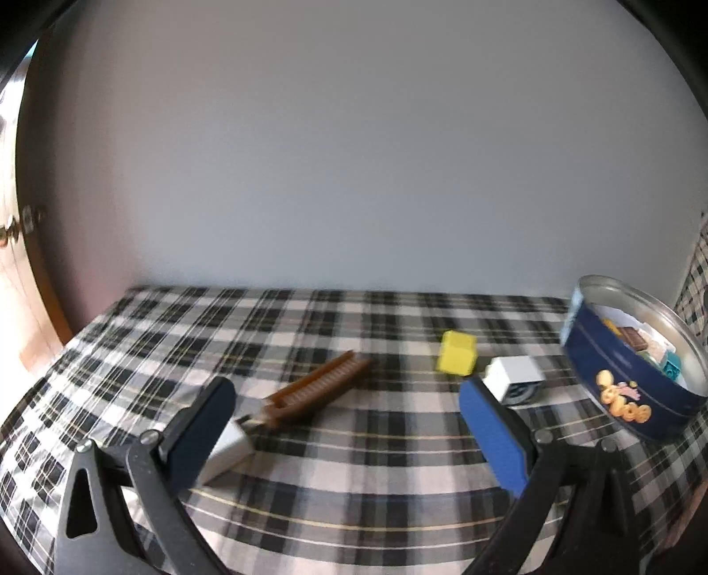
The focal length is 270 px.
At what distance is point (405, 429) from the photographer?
177mm

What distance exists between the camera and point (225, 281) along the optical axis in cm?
37.8

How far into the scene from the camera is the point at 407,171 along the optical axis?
0.293m

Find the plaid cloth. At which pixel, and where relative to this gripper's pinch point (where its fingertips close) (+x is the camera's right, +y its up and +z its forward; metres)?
[354, 487], offset (0.005, -0.078, 0.007)

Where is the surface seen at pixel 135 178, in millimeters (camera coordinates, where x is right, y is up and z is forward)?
(-342, 200, 306)

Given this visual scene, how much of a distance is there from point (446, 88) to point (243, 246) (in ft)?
1.115

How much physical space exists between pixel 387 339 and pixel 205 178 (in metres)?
0.316

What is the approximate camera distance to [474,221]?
312mm

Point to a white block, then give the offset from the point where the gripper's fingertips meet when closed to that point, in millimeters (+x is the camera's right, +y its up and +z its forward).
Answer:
(228, 447), offset (-72, -55, 8)

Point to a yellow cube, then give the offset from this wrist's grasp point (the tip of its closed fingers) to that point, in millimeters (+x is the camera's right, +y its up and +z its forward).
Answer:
(458, 358), offset (97, -14, 87)

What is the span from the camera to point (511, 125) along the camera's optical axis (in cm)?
24.3

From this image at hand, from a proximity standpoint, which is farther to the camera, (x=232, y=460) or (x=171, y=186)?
(x=171, y=186)

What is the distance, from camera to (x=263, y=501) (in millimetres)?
125

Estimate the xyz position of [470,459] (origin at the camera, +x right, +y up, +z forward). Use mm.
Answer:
(84, -107, 148)

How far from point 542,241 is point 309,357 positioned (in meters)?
0.355

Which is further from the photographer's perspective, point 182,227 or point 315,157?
point 182,227

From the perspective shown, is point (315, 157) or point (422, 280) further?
point (422, 280)

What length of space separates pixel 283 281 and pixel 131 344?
22.6cm

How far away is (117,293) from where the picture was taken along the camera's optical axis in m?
0.408

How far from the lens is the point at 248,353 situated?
25.1cm

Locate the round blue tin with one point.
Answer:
(620, 389)

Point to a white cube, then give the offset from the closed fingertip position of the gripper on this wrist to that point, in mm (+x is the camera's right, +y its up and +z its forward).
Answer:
[516,385], offset (130, -29, 40)
